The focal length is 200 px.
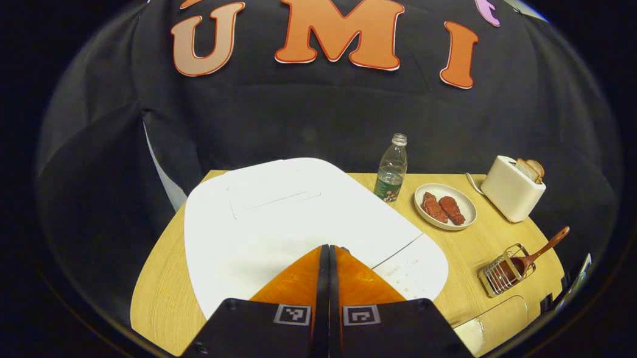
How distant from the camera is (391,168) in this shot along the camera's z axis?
383mm

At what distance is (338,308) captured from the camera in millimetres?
71

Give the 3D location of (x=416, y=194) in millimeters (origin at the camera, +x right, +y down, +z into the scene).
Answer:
(273, 51, 495)

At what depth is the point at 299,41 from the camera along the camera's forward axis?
413 millimetres

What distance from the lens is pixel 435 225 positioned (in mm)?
404

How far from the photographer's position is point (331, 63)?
45.9 cm

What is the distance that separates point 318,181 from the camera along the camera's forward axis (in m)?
0.26

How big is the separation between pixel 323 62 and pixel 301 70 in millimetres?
69

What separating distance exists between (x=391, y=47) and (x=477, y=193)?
0.63 meters

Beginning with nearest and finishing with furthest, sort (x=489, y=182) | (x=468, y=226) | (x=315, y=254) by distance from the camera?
(x=315, y=254) → (x=468, y=226) → (x=489, y=182)

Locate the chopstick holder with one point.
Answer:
(502, 274)

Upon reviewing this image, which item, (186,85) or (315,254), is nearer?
(315,254)

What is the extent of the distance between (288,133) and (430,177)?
53.9cm

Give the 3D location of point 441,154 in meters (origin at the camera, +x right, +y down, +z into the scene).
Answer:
(0.476, -0.106, 0.642)

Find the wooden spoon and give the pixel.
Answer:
(535, 253)

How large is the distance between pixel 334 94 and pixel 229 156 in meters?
0.48

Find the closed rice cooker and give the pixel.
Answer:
(276,220)

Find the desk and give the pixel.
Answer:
(161, 293)

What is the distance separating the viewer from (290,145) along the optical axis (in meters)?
0.65

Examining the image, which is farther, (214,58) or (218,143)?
(218,143)

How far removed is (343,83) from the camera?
49.9cm
